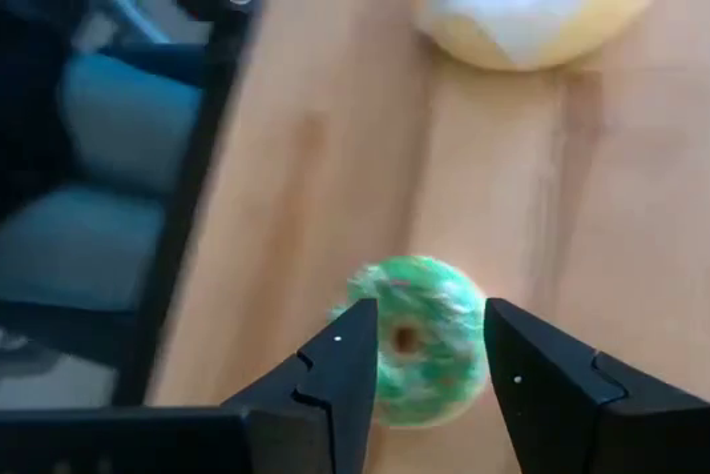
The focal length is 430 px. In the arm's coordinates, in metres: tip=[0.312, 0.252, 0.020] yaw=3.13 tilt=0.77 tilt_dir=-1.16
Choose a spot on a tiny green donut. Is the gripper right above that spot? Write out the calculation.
Tiny green donut: at (414, 341)
Going straight down, the gripper lands at: (447, 320)
Gap right in the picture ≈ -0.011 m
Gap up in the picture ≈ -0.004 m
Picture right, in the arm's axes = (cos(yaw), sin(yaw)) = (cos(3.13), sin(3.13)) = (-1.000, 0.012)
Picture up, in the arm's axes = (-sin(yaw), cos(yaw)) = (-0.012, -1.000)
Move = gap right · picture right + gap up · picture up = -0.011 · (-1.000, 0.012) + (-0.004) · (-0.012, -1.000) = (0.011, 0.004) m
Target = tip + move = (0.312, 0.252) + (0.011, 0.004) = (0.323, 0.256) m
Distance to move = √(0.011² + 0.004²) = 0.012 m
Lined up (within 0.02 m)? 0.012 < 0.02, so yes
